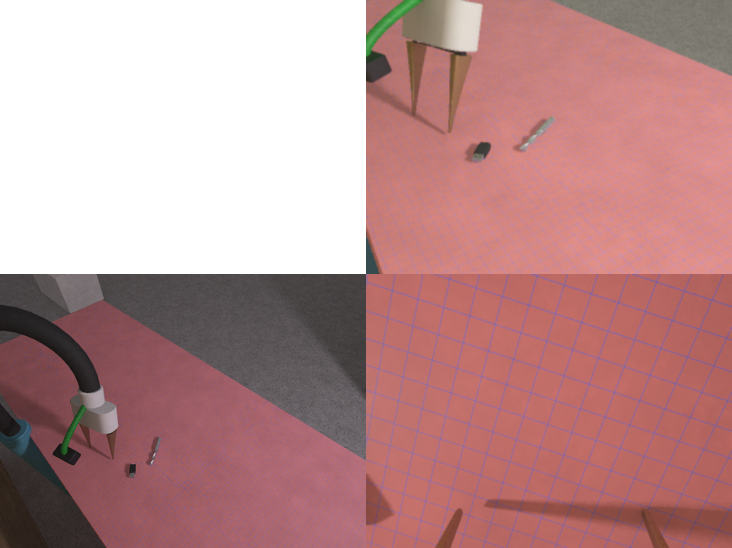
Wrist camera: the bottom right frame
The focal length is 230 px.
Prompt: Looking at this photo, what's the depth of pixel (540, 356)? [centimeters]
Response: 9.8 cm

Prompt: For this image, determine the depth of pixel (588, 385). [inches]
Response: 3.9 in

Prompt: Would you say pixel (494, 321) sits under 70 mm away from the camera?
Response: nope

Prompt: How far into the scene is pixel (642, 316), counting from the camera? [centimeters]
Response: 9.2 cm

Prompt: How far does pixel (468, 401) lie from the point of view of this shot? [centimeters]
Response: 10.3 cm

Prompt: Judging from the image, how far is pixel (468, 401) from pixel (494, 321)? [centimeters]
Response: 3.7 cm

